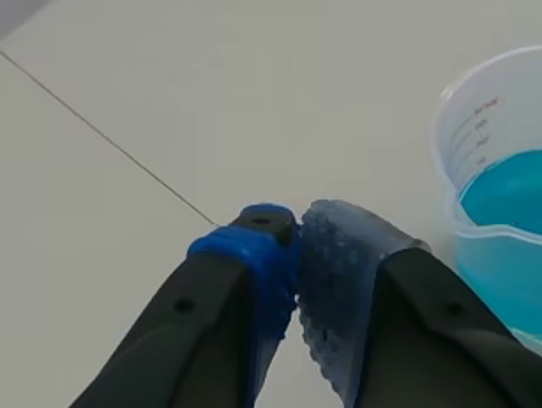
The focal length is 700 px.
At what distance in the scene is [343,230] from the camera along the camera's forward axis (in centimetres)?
9.6

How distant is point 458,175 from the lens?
28.7cm

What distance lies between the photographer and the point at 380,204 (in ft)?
1.116

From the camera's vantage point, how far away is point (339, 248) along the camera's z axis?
9.5 cm

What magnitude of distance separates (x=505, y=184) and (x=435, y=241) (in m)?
0.041

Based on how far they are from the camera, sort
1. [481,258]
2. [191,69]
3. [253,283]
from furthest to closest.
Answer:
[191,69], [481,258], [253,283]

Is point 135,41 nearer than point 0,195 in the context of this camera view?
No

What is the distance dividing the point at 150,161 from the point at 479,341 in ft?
1.069

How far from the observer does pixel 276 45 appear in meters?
0.420

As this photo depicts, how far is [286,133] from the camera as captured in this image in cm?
37.9

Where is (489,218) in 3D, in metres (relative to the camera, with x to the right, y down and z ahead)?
(0.092, 0.006, 0.297)

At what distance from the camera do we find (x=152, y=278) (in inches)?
13.61

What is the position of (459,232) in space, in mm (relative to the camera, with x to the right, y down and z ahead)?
(67, 10, 250)

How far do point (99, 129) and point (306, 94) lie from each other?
125 mm

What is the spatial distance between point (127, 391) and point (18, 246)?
330mm

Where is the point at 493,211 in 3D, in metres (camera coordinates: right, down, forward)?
(0.094, 0.003, 0.299)

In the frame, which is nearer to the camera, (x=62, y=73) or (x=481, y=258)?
(x=481, y=258)

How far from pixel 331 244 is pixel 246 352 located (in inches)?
0.82

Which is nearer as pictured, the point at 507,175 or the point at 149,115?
the point at 507,175

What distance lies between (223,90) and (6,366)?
193mm

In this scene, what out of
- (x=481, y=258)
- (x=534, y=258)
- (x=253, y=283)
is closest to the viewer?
(x=253, y=283)

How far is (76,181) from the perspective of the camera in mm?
394

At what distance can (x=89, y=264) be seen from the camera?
359 mm
